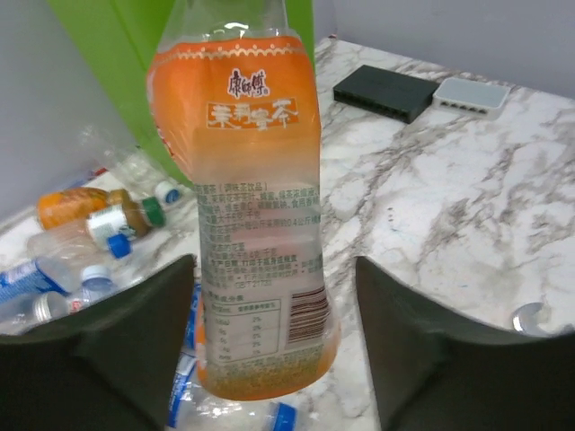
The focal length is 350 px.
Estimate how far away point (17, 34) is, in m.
0.478
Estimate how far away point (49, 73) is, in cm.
52.2
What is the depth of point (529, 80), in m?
0.615
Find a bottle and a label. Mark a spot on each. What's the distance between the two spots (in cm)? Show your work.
Bottle: pixel (29, 310), depth ≈ 37.1 cm
Label: pixel (24, 278), depth ≈ 39.8 cm
Gap across the image ≈ 3.9 cm
Depth gap = 39.8 − 37.1 = 2.7 cm
Total distance = √(gap across the image² + depth gap²) = √(3.9² + 2.7²) = 4.7 cm
